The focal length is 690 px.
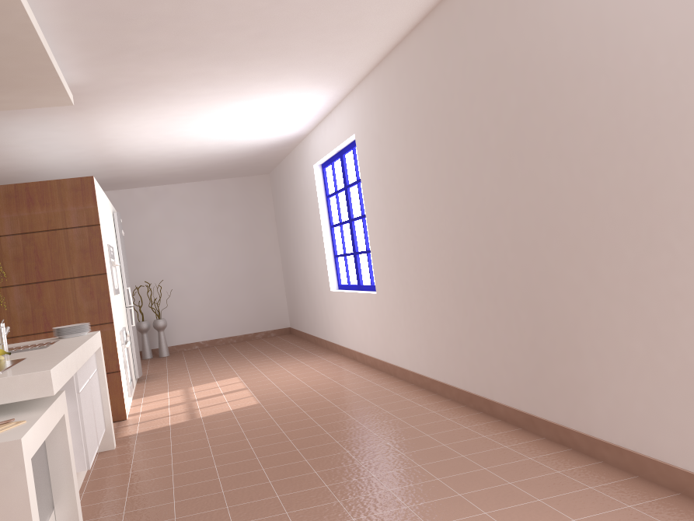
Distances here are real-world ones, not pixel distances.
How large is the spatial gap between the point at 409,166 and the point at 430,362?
1438 millimetres

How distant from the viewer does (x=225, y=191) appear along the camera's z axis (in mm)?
10489

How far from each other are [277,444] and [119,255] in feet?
13.3

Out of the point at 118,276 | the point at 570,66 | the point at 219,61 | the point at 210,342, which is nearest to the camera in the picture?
the point at 570,66

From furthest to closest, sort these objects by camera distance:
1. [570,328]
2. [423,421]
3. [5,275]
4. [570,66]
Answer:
1. [5,275]
2. [423,421]
3. [570,328]
4. [570,66]

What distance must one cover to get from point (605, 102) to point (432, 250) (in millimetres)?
2081

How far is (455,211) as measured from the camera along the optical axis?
4.32 meters

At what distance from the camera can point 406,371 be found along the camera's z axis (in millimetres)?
5588

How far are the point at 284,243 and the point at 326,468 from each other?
22.5 feet

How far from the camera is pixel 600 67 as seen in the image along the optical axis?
281cm

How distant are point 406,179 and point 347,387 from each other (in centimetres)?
181

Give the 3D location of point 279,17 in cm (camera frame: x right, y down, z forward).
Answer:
(-39, -141, 398)

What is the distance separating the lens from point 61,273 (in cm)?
544

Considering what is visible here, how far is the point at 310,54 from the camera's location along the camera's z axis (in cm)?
478

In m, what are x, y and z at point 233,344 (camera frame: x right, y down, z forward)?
(-1.70, 1.25, 10.26)

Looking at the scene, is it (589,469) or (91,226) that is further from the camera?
(91,226)

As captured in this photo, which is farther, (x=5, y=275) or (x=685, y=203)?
(x=5, y=275)

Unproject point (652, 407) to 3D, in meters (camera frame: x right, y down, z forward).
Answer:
(1.22, 0.58, 2.79)

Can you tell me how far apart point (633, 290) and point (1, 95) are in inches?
148

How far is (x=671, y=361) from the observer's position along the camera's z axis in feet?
8.69

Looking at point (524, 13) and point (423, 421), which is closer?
point (524, 13)

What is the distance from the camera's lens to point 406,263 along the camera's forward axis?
17.3 feet

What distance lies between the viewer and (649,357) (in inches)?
109
